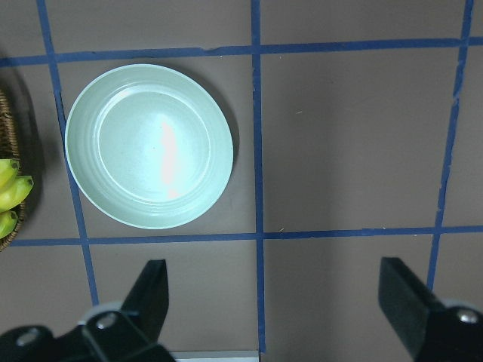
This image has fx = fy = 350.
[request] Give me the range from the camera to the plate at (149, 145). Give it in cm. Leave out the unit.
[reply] 43.5
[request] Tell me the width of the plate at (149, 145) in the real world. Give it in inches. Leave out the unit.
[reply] 7.7
